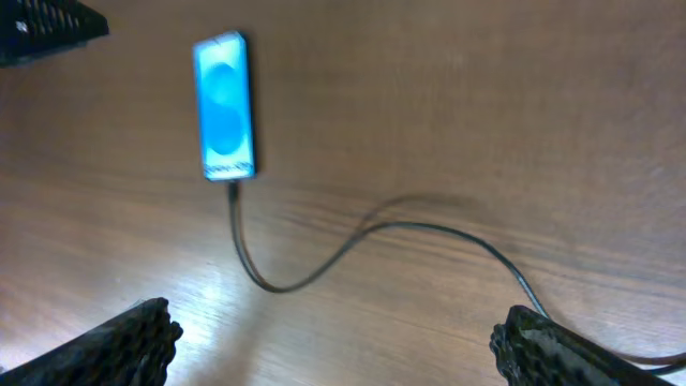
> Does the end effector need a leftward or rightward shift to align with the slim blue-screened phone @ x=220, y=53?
Left
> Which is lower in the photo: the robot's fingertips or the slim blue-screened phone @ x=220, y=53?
The robot's fingertips
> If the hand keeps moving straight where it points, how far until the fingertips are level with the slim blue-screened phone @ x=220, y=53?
Approx. 13.8 in
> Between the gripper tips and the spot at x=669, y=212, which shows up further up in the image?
The spot at x=669, y=212
